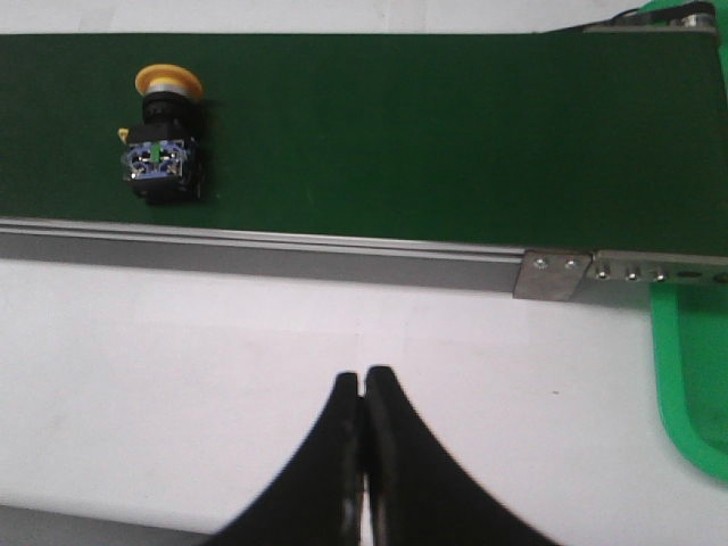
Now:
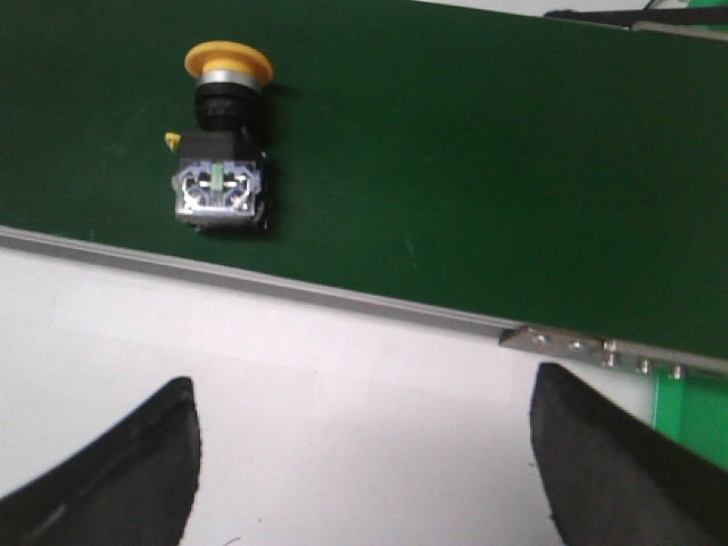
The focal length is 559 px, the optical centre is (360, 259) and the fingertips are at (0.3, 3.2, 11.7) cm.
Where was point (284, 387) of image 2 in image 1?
[331, 350]
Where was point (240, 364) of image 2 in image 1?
[292, 335]
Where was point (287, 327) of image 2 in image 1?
[328, 301]
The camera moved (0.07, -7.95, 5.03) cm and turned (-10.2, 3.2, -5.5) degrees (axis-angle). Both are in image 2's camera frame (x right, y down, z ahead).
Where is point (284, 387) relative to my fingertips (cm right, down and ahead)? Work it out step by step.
Same point in image 1: (331, 350)
Lens distortion: small
Corrected for the turn = (331, 350) rotated by (10.2, -3.2, 5.5) degrees = (296, 245)
Shift in y = 245 − 387 = -142 px
Pixels from centre = 245 − 259 = -14 px
Depth = (focal length × move down − pixels from centre × move ahead) / shift = (559 × (-7.95) − (-14) × 5.03) / (-142) = (-4444.05 − (-70.42)) / (-142) = -4373.63 / (-142) = 30.8 cm
Right of the camera = (x − centre x) × depth / focal length = (284 − 360) × 30.8 / 559 = -4.2 cm
Down from the camera = (y − centre y) × depth / focal length = (387 − 259) × 30.8 / 559 = 7.1 cm
From the fingertips = (right, down, depth) − fingertips = (-4.2, 7.1, 30.8) − (0.3, 3.2, 11.7) = (-4.5, 3.9, 19.1) cm
Between the fingers? no
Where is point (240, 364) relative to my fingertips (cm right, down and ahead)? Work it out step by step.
Same point in image 1: (292, 335)
Lens distortion: small
Corrected for the turn = (292, 335) rotated by (10.2, -3.2, 5.5) degrees = (258, 227)
Shift in y = 227 − 364 = -137 px
Pixels from centre = 227 − 259 = -32 px
Depth = (focal length × move down − pixels from centre × move ahead) / shift = (559 × (-7.95) − (-32) × 5.03) / (-137) = (-4444.05 − (-160.96)) / (-137) = -4283.09 / (-137) = 31.3 cm
Right of the camera = (x − centre x) × depth / focal length = (240 − 360) × 31.3 / 559 = -6.7 cm
Down from the camera = (y − centre y) × depth / focal length = (364 − 259) × 31.3 / 559 = 5.9 cm
From the fingertips = (right, down, depth) − fingertips = (-6.7, 5.9, 31.3) − (0.3, 3.2, 11.7) = (-7.0, 2.7, 19.6) cm
Between the fingers? no
